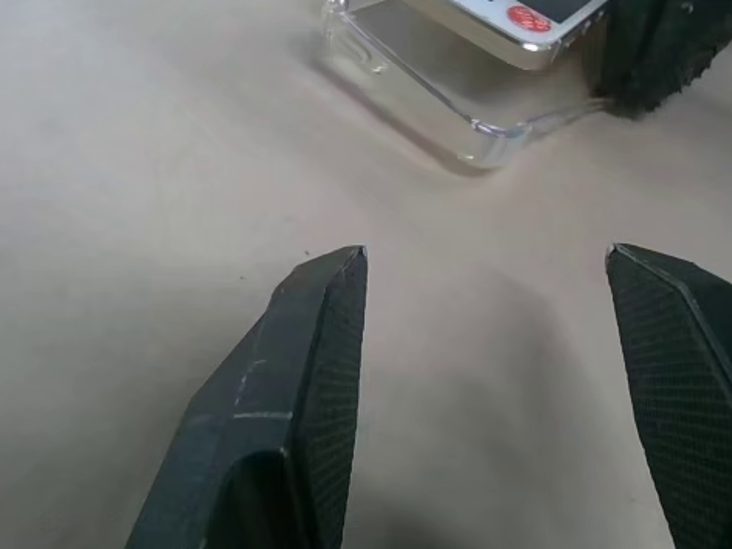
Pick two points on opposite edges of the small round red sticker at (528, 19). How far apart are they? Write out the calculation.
Actual span ≈ 1.2 cm
Edge pixels: (508, 9), (550, 30)
Span in the image = √((550 − 508)² + (30 − 9)²) = 47 px
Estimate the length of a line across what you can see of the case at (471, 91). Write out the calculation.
Actual span ≈ 7.2 cm
Edge pixels: (323, 47), (572, 121)
Span in the image = √((572 − 323)² + (121 − 47)²) = 260 px
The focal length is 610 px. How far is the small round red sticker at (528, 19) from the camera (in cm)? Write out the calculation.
Distance from the camera = focal length × actual span / span in the image = 610 × 1.2 / 47 = 15.6 cm
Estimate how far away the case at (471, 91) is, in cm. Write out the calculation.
Distance from the camera = focal length × actual span / span in the image = 610 × 7.2 / 260 = 16.9 cm
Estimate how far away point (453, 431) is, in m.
0.11
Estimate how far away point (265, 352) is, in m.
0.07
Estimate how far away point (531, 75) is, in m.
0.17
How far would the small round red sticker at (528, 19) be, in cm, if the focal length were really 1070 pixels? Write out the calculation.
Distance from the camera = focal length × actual span / span in the image = 1070 × 1.2 / 47 = 27.3 cm
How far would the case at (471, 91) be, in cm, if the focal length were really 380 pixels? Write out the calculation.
Distance from the camera = focal length × actual span / span in the image = 380 × 7.2 / 260 = 10.5 cm
